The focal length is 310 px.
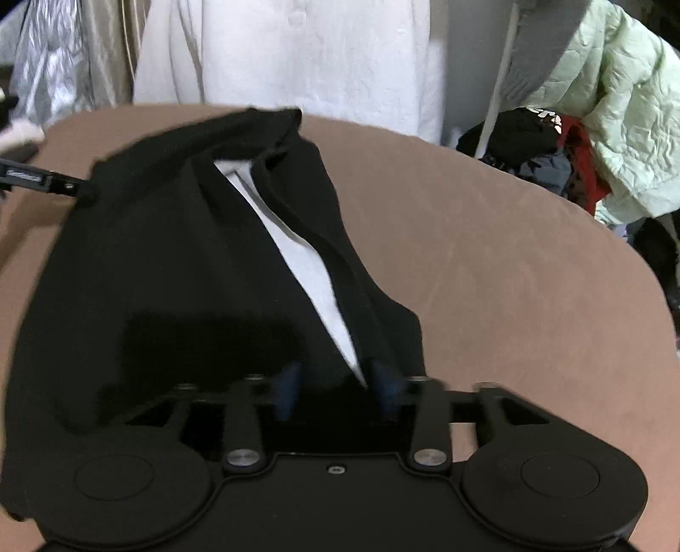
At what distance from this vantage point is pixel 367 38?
0.467 meters

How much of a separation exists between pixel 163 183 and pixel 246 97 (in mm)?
506

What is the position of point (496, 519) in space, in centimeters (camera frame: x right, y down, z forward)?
(2.7, 3.6, 3.8)

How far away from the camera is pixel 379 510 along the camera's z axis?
44mm

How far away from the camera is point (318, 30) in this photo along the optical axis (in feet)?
1.549

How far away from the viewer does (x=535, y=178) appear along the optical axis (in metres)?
0.639

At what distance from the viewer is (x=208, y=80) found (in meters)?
0.556

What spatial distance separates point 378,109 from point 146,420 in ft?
2.140

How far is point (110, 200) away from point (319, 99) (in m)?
0.515

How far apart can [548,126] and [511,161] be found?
0.162 metres

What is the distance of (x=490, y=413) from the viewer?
0.244 feet

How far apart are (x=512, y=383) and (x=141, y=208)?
0.282 meters

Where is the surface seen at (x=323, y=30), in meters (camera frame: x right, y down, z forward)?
(-0.019, -0.534, 0.472)

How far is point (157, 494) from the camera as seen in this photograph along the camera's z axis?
4.2 cm

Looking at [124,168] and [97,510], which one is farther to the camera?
[124,168]

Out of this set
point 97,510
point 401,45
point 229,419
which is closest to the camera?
point 97,510

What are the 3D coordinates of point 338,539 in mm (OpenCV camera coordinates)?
(1, 36, 38)

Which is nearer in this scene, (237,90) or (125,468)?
(125,468)

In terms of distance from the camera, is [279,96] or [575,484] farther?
[279,96]

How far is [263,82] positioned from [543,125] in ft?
2.254

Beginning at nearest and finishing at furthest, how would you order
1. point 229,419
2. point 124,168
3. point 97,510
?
point 97,510 → point 229,419 → point 124,168

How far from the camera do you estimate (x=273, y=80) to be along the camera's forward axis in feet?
1.814

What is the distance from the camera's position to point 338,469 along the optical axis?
0.056 m
